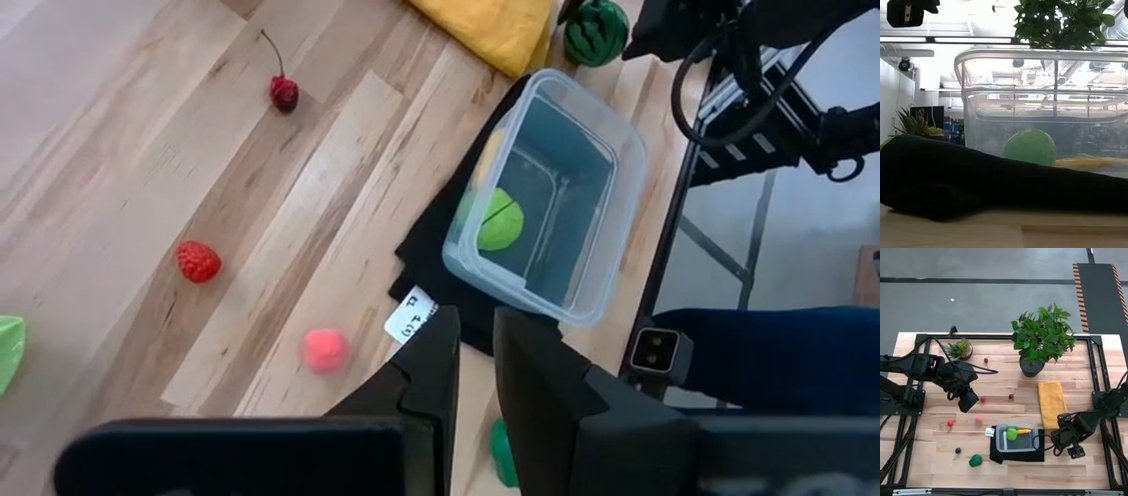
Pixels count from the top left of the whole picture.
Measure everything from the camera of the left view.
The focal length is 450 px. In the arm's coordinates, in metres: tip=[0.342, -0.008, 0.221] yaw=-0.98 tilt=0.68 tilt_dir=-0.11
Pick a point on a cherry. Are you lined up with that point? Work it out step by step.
Cherry: at (283, 91)
Where the gripper would land, going straight down: (306, 324)
Offset right in the picture ~ -0.027 m
Offset up in the picture ~ 0.163 m
Picture right, in the arm's axes = (cos(yaw), sin(yaw)) = (cos(-0.98), sin(-0.98)) = (0.557, -0.830)
Picture up, in the arm's axes = (-sin(yaw), cos(yaw)) = (0.830, 0.557)
Move = offset right * picture right + offset up * picture up = -0.027 * (0.557, -0.830) + 0.163 * (0.830, 0.557) = (0.120, 0.113) m
Target = tip + move = (0.342, -0.008) + (0.120, 0.113) = (0.462, 0.105) m
Length of the move = sqrt(0.120**2 + 0.113**2) = 0.165 m
Lined up (within 0.02 m)? 0.165 >= 0.02, so no
